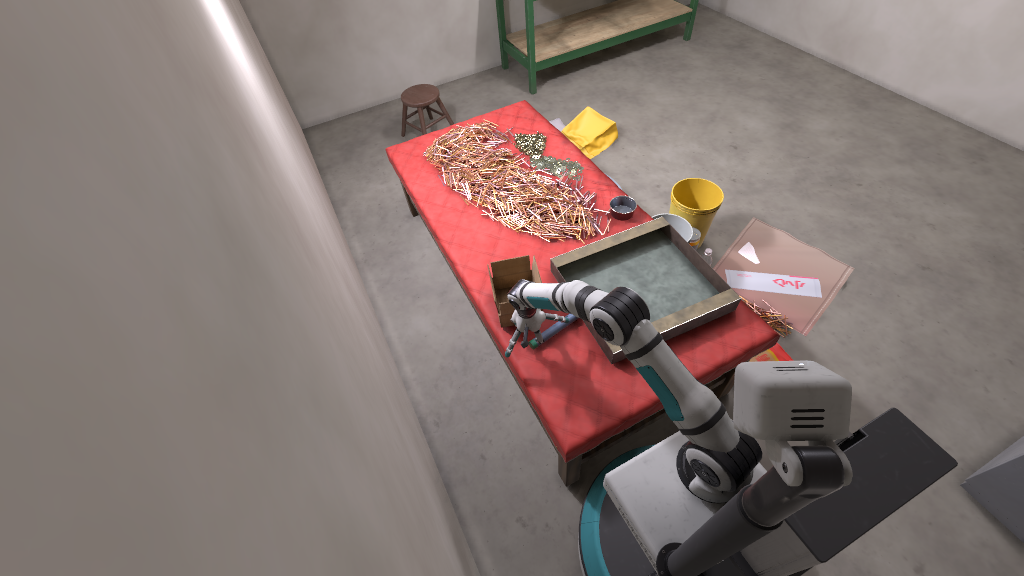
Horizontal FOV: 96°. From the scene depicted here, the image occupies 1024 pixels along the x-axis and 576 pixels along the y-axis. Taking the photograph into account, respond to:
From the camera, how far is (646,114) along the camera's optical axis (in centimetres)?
321.9

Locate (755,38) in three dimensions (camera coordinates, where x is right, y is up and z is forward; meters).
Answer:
(1.989, 2.038, 3.773)

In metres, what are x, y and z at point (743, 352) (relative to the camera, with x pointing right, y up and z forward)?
(0.770, -0.214, 1.536)

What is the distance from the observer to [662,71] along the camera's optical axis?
3563mm

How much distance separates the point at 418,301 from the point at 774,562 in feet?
6.22

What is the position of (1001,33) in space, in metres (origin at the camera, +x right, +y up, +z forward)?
(2.724, 1.416, 2.571)

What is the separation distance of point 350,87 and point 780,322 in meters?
3.19

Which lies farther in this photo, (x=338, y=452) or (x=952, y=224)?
(x=952, y=224)

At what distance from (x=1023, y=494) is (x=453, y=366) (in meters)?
2.00

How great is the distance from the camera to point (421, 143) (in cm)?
242.4

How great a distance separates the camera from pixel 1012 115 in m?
2.67

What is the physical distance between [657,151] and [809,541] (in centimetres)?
269.7

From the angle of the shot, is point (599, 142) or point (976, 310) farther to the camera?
point (599, 142)

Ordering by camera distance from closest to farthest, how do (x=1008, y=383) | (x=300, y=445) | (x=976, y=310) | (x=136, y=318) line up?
(x=136, y=318) → (x=300, y=445) → (x=1008, y=383) → (x=976, y=310)

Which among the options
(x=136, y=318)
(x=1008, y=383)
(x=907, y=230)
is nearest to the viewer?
(x=136, y=318)

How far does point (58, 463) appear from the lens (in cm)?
15.9

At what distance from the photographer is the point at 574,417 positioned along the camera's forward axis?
143.4cm

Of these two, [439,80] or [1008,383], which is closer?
[1008,383]

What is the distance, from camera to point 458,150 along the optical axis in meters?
2.24

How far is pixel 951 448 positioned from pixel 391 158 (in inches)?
104.93

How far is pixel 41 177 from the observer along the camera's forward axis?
218mm

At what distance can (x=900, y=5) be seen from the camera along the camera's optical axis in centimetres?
292.8

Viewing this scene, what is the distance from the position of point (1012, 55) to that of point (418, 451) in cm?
373.4
